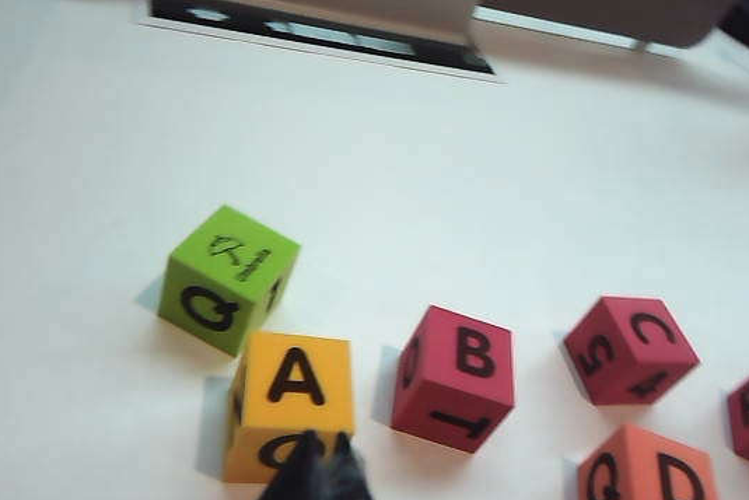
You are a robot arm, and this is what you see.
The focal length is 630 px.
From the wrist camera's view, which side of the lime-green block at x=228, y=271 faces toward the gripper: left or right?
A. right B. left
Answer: A
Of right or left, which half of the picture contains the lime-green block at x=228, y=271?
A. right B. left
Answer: B
